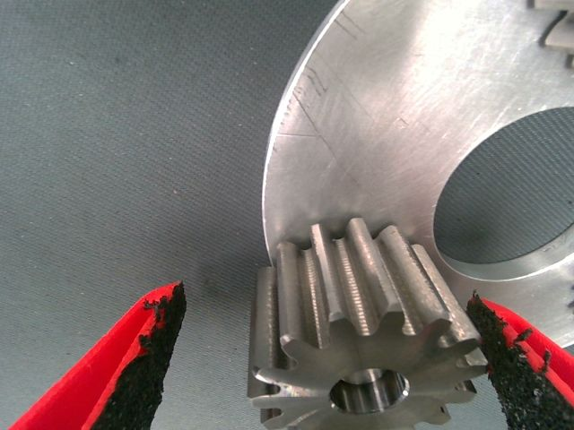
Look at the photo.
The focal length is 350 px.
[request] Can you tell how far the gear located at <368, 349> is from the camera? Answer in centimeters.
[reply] Somewhere near 6.9 cm.
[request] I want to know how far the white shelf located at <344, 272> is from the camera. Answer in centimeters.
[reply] I can't tell, because I don't see any white shelf.
